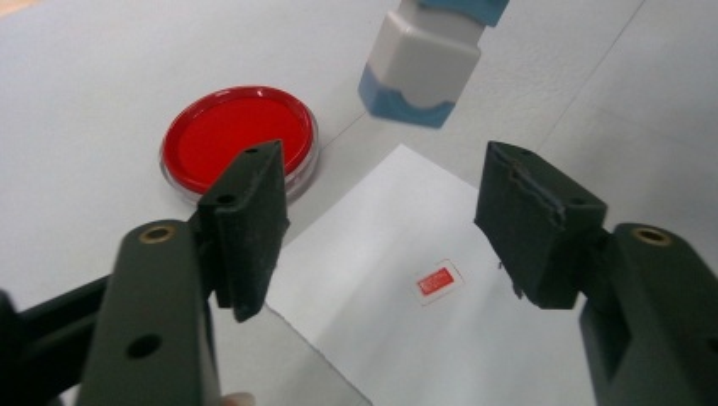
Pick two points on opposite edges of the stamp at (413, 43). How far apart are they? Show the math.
True span ≈ 2.6 cm
Opposite edges: (381, 27), (472, 74)
Apparent span = sqrt((472 - 381)^2 + (74 - 27)^2) = 102 px
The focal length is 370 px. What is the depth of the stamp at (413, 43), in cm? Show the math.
Distance = focal length * true span / apparent span = 370 * 2.6 / 102 = 9.4 cm
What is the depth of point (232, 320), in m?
0.146
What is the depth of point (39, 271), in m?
0.159
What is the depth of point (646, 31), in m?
0.265
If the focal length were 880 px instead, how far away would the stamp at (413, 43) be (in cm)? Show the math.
Distance = focal length * true span / apparent span = 880 * 2.6 / 102 = 22.4 cm
